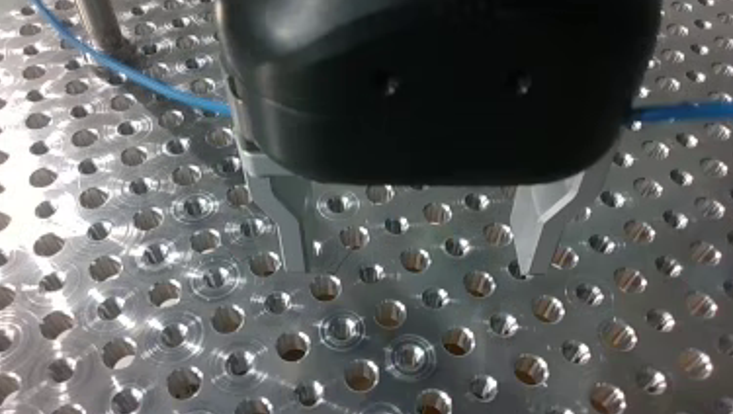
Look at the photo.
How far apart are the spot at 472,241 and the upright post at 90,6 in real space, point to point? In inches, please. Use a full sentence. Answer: The spot at 472,241 and the upright post at 90,6 are 6.1in apart.
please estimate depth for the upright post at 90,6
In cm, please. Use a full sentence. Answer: The distance from the camera to the upright post at 90,6 is 21.3cm.
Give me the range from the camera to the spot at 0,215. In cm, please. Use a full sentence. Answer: From where the picture was taken, the spot at 0,215 is about 18.5cm away.
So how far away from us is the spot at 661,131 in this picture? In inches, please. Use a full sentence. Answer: The spot at 661,131 is at a depth of 8.5in.
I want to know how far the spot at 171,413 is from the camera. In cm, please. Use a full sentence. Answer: The z-distance from the camera to the spot at 171,413 is 14.7cm.
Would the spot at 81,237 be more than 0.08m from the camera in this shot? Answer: Yes
